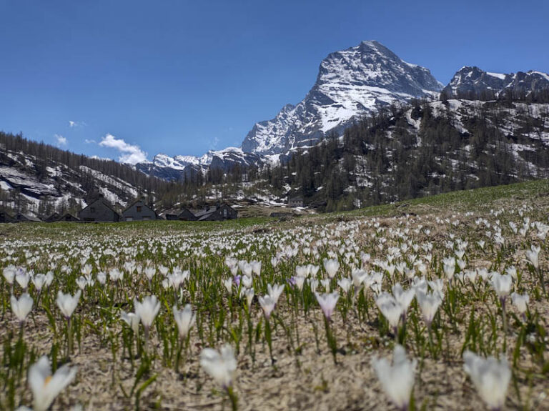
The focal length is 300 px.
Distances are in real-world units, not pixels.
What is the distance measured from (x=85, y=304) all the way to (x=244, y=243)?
20.3 feet

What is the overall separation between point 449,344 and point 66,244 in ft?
48.8

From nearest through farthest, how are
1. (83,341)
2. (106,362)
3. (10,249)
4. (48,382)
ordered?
1. (48,382)
2. (106,362)
3. (83,341)
4. (10,249)

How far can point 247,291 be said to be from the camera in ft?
8.60

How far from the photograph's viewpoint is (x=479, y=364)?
100 cm

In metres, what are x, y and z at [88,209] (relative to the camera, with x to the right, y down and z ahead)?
(-42.98, 0.83, 68.50)

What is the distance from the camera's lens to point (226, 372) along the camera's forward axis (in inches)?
51.2

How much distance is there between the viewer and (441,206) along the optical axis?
17938 millimetres

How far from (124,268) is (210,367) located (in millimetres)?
4118

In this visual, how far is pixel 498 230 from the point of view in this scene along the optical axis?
260 inches

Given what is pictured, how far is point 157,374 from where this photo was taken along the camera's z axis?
182cm

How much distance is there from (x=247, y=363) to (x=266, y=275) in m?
2.56

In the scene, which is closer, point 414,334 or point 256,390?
point 256,390

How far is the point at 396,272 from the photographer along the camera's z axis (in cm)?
423

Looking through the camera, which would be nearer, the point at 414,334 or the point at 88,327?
the point at 414,334

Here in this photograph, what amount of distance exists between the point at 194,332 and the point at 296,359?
120 centimetres

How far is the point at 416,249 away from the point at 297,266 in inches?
115

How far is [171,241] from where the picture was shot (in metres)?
12.4

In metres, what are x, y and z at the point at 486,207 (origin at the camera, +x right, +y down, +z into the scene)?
(9.86, 0.10, 13.76)

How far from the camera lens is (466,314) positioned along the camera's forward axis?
2.80 metres

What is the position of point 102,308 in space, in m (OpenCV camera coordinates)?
(-1.77, 1.06, 3.05)

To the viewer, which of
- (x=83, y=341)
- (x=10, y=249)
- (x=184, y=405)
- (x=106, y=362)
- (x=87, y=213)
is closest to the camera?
(x=184, y=405)

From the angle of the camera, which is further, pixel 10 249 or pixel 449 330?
pixel 10 249
